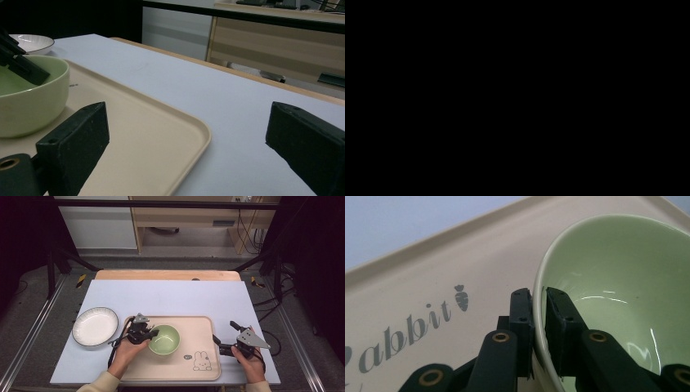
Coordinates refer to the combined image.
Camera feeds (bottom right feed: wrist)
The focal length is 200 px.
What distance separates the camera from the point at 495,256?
161 mm

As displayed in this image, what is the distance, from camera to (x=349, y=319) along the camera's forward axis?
0.385 feet

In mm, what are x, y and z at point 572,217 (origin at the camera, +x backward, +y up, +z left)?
(-203, 76, -56)

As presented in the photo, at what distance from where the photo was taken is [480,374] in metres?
0.053

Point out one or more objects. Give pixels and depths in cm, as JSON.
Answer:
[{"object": "bowl", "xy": [637, 289], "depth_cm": 13.2}, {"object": "tray", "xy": [402, 294], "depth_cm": 13.1}]

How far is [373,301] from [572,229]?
12.3 cm

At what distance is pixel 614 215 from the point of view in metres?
0.094

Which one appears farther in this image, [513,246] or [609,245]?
[513,246]

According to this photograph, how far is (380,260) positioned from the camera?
12.9 cm

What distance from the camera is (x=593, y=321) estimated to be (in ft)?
0.463

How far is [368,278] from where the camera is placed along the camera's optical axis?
128mm

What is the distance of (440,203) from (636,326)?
0.185 m

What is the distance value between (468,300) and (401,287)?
44mm

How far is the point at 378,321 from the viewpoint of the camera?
0.394 ft

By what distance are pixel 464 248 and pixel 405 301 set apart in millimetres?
58

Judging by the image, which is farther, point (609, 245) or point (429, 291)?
point (429, 291)

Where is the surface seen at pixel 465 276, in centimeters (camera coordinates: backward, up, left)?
(-14.7, 1.2, 3.8)

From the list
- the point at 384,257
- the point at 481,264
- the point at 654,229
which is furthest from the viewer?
the point at 481,264
